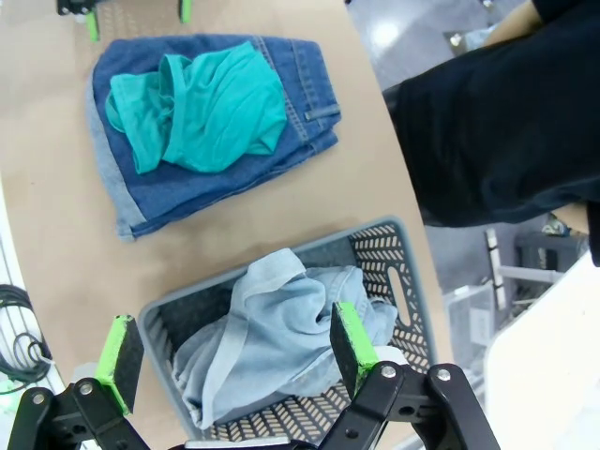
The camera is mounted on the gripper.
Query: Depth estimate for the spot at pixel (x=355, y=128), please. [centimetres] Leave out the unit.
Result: 49.9
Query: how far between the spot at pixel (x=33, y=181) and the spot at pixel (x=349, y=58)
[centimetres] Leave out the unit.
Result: 51.6
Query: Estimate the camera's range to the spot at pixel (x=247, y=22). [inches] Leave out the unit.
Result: 17.7
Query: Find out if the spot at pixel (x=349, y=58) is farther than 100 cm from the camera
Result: No
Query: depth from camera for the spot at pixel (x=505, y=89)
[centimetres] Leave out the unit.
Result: 39.2
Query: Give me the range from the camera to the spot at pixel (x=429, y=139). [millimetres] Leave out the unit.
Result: 566
